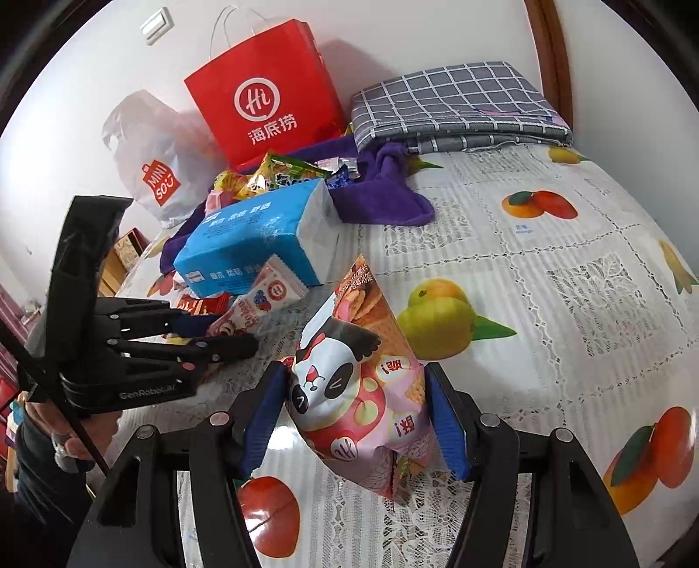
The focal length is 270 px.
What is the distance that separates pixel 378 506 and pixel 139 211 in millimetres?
967

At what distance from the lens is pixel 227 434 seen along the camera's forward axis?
0.065m

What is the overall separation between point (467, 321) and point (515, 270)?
57mm

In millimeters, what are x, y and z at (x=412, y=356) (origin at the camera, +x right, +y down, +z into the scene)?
(22, 23, 102)

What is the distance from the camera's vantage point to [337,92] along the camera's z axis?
16.60 inches

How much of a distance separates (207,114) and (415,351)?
0.505 m

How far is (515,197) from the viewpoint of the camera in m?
0.217

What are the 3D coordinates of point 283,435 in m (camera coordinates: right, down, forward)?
(-0.042, 0.081, 0.139)

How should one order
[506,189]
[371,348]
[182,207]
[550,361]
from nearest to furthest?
[371,348]
[550,361]
[506,189]
[182,207]

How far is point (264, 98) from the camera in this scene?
33.3 centimetres

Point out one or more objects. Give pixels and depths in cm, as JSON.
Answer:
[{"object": "white shopping bag", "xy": [148, 161], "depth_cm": 36.1}, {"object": "pink panda snack bag", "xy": [362, 384], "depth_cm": 9.1}]

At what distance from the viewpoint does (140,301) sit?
0.173 m

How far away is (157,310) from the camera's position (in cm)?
16.8

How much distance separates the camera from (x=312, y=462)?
0.125 metres

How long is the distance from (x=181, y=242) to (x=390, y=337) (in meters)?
0.348

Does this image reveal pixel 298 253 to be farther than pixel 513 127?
No

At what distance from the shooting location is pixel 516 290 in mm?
156
